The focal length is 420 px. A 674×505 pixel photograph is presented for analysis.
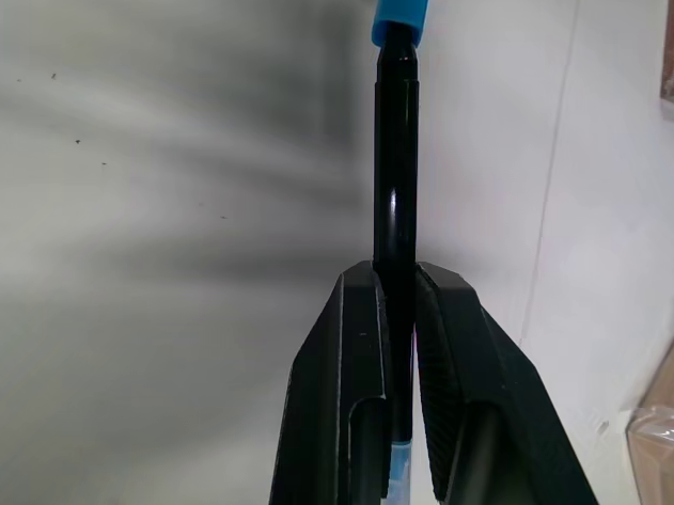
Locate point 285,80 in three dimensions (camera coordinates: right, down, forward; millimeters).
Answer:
(-16, -52, 128)

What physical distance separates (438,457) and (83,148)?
0.099 metres

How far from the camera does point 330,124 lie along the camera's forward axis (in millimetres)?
138

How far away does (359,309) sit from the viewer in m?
0.076

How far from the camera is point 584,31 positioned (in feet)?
0.844

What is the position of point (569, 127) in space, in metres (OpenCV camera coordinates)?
(0.138, -0.074, 0.251)

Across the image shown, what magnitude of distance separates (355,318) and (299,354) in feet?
0.038

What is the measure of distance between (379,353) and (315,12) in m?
0.114

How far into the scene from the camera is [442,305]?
0.247 feet

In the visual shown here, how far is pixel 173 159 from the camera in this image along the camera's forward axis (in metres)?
0.109

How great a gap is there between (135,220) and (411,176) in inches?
2.68

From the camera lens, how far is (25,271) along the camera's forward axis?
91 millimetres

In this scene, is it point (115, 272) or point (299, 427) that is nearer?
point (299, 427)

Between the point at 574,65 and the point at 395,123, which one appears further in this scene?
the point at 574,65

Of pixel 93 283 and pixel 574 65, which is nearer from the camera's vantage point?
pixel 93 283

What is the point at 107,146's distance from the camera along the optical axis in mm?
100

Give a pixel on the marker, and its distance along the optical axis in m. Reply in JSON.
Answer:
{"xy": [396, 190], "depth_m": 0.092}

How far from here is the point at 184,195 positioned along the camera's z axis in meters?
0.112
